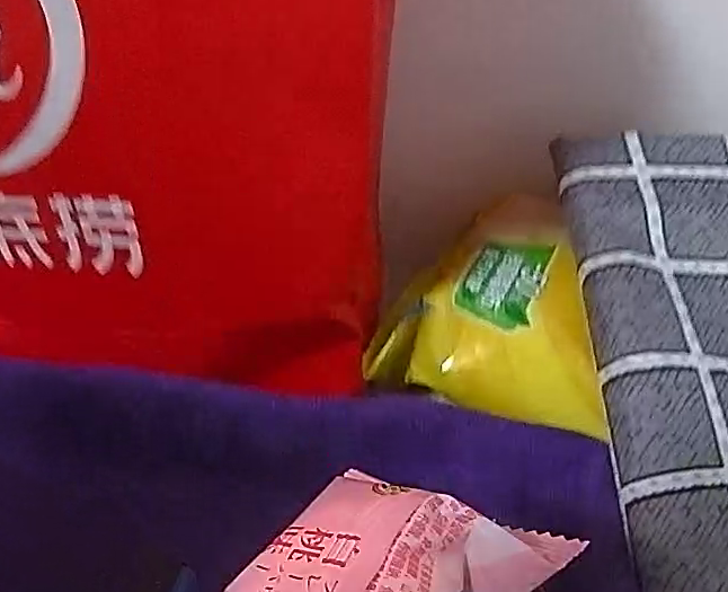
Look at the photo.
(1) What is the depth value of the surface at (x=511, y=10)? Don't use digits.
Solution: twenty-five centimetres
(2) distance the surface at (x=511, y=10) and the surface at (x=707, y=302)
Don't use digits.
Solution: thirteen centimetres
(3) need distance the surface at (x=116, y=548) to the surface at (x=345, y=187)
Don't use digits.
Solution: thirteen centimetres
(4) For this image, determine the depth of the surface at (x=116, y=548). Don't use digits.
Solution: twenty centimetres
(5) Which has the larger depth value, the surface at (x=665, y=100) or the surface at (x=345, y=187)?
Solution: the surface at (x=665, y=100)
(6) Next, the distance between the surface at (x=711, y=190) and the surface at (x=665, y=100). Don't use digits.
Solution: five centimetres
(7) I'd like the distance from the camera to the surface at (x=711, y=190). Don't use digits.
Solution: twenty-four centimetres
